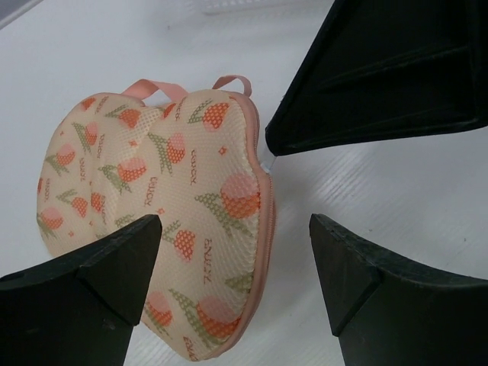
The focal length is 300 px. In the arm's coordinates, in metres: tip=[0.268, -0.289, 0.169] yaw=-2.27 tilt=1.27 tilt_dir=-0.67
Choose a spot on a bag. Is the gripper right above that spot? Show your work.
Bag: pixel (124, 160)
Going straight down, the gripper lands at: (234, 219)
Error right in the picture ≈ -0.092 m
Error up in the picture ≈ 0.063 m
Picture right, in the arm's axes = (cos(yaw), sin(yaw)) = (cos(-2.27), sin(-2.27)) = (-0.644, -0.765)
Picture up, in the arm's axes = (-sin(yaw), cos(yaw)) = (0.765, -0.644)
Move = error right × picture right + error up × picture up = -0.092 × (-0.644, -0.765) + 0.063 × (0.765, -0.644) = (0.107, 0.030) m
Goal = tip + move = (0.268, -0.289) + (0.107, 0.030) = (0.375, -0.259) m
Distance to move = √(0.107² + 0.030²) = 0.111 m
Lined up (within 0.02 m)? 0.111 ≥ 0.02, so no
